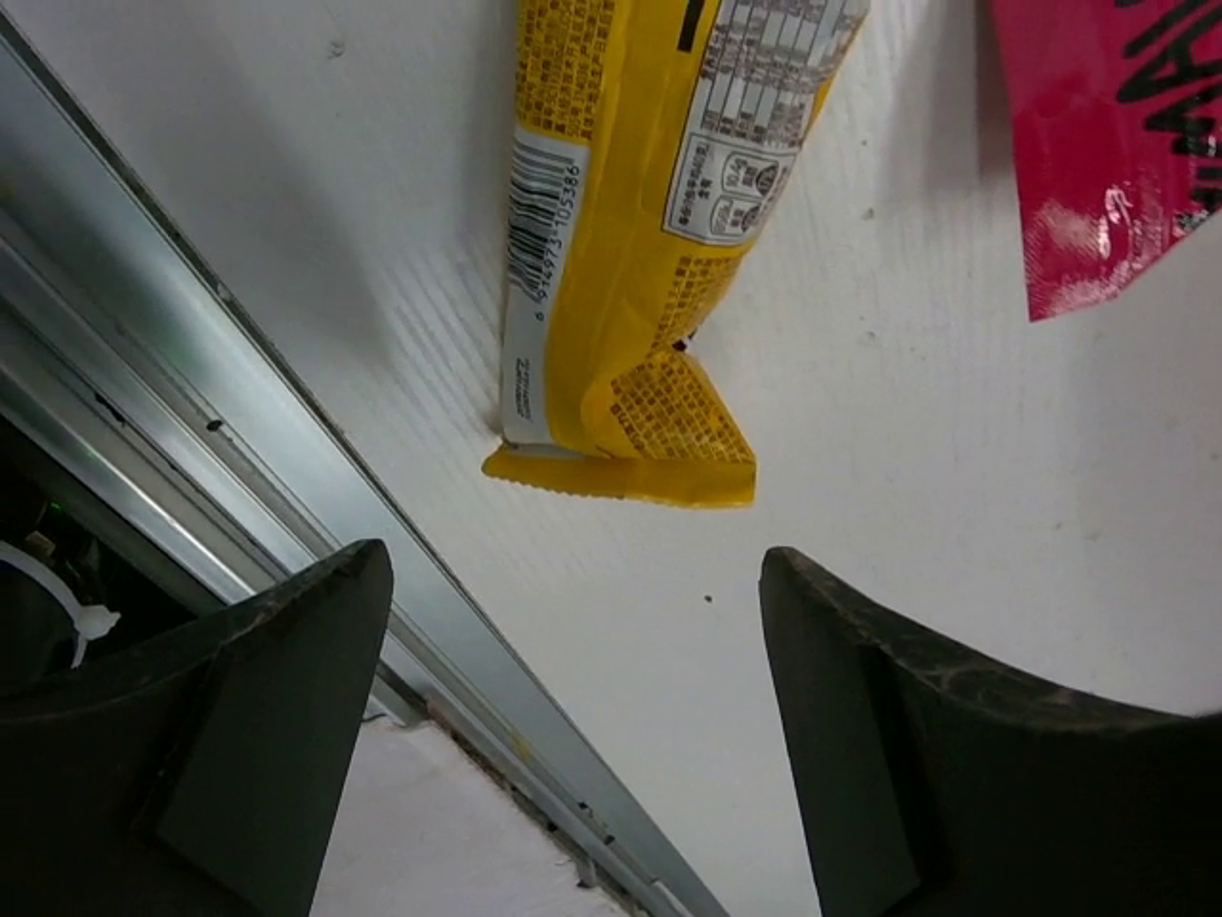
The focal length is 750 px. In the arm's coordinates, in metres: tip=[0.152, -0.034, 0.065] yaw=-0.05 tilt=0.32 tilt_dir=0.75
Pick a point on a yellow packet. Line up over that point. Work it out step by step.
Yellow packet: at (669, 113)
Where the gripper would land: (540, 446)
Gap right in the image ≈ 0.023 m
Gap up in the image ≈ 0.075 m
Image right, in the arm's axes = (cos(yaw), sin(yaw)) = (cos(-0.05), sin(-0.05)) = (0.999, -0.050)
Image up, in the arm's axes = (-sin(yaw), cos(yaw)) = (0.050, 0.999)
Move = gap right × image right + gap up × image up = 0.023 × (0.999, -0.050) + 0.075 × (0.050, 0.999) = (0.027, 0.074) m
New position = tip + move = (0.152, -0.034) + (0.027, 0.074) = (0.179, 0.040) m
Distance to move = √(0.027² + 0.074²) = 0.079 m
Lined up to begin with (within 0.02 m)? 0.079 ≥ 0.02, so no
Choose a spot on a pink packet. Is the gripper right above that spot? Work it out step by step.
Pink packet: at (1114, 81)
Where the gripper would land: (540, 446)
Gap right in the image ≈ 0.113 m
Gap up in the image ≈ 0.076 m
Image right, in the arm's axes = (cos(yaw), sin(yaw)) = (cos(-0.05), sin(-0.05)) = (0.999, -0.050)
Image up, in the arm's axes = (-sin(yaw), cos(yaw)) = (0.050, 0.999)
Move = gap right × image right + gap up × image up = 0.113 × (0.999, -0.050) + 0.076 × (0.050, 0.999) = (0.117, 0.070) m
New position = tip + move = (0.152, -0.034) + (0.117, 0.070) = (0.269, 0.036) m
Distance to move = √(0.117² + 0.070²) = 0.136 m
Lined up (within 0.02 m)? 0.136 ≥ 0.02, so no
